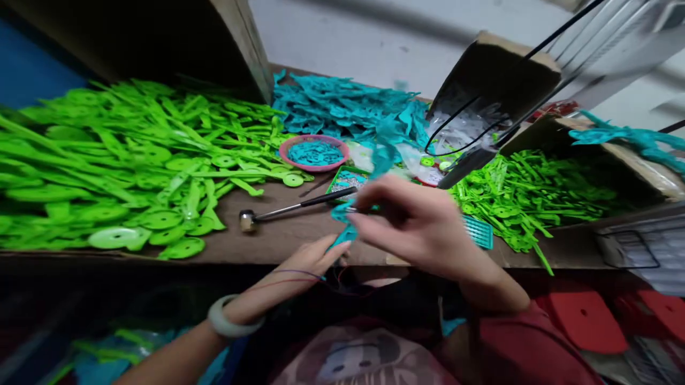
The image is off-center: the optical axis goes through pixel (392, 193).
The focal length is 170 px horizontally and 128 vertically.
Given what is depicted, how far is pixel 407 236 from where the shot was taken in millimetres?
116

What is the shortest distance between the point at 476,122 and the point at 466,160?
492 mm

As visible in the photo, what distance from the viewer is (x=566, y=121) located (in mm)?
498

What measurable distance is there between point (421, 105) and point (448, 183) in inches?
21.50

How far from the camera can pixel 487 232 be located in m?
0.479

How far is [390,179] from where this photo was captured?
0.115m

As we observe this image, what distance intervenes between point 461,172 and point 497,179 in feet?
0.960

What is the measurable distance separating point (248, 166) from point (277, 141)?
0.127 meters

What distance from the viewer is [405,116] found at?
1.977 feet

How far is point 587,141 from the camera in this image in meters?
0.392

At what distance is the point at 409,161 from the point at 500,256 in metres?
0.423

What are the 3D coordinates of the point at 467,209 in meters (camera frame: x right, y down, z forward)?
(0.224, 0.065, 0.512)

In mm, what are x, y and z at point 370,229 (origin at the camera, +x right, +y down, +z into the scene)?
(-15, 34, 120)

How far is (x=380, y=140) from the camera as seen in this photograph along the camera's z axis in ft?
1.750

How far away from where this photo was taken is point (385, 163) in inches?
10.63

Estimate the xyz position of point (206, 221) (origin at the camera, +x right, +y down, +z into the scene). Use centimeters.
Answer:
(-36.7, 7.5, 34.2)

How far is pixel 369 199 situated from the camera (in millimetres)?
121

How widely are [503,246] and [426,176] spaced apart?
0.336 m
